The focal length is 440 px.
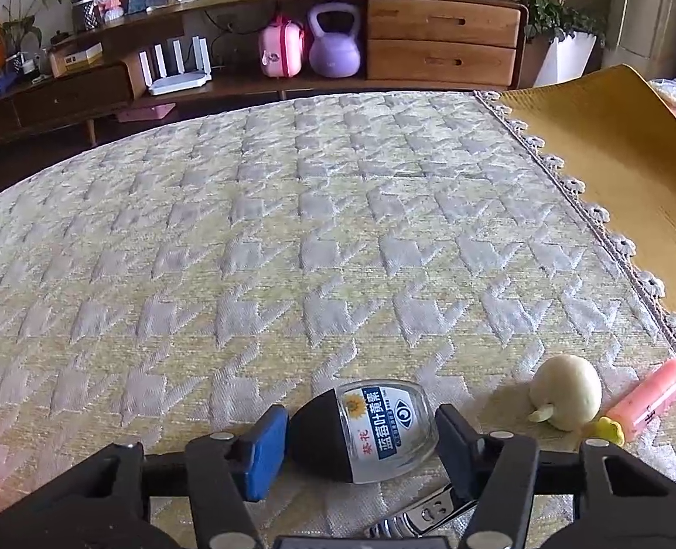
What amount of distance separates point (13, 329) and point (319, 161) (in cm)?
23.5

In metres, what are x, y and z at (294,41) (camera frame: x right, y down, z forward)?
(-0.151, -0.769, 1.302)

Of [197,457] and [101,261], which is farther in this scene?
[101,261]

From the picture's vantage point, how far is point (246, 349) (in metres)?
0.192

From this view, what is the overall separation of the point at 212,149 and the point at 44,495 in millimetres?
316

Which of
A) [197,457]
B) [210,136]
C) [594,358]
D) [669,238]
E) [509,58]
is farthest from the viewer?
[509,58]

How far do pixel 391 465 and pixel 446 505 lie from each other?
2.5 centimetres

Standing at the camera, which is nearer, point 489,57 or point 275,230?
point 275,230

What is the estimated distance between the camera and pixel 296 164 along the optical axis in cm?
30.8

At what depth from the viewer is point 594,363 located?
0.175 metres

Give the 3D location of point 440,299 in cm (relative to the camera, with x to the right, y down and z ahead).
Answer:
(5.0, 1.2, 21.0)

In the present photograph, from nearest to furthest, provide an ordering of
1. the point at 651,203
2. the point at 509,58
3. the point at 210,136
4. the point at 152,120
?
the point at 651,203, the point at 210,136, the point at 509,58, the point at 152,120

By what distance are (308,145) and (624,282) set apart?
0.794 feet

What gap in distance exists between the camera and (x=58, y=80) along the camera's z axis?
1285 mm

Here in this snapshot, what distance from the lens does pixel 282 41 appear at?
1.285 meters

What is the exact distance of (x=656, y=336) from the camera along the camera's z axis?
0.600ft

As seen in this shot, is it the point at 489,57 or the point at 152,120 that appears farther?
the point at 152,120

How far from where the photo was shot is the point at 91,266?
0.794 feet

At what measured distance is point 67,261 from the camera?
248mm

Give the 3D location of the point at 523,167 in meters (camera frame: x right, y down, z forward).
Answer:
(0.137, -0.082, 0.302)

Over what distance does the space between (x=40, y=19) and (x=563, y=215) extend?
2.149m

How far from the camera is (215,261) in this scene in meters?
0.237

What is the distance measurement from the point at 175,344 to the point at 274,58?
135.9 cm
